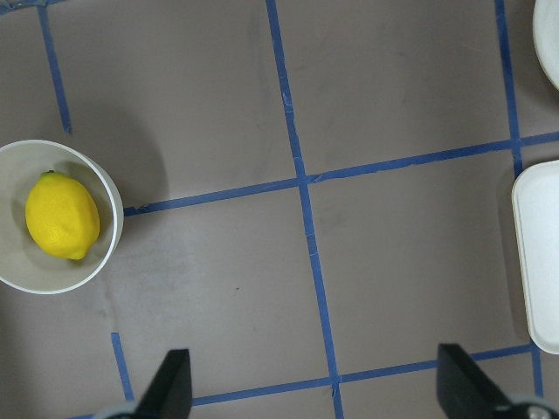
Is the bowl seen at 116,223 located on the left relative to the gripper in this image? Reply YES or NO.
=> YES
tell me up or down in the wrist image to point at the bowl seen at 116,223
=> up
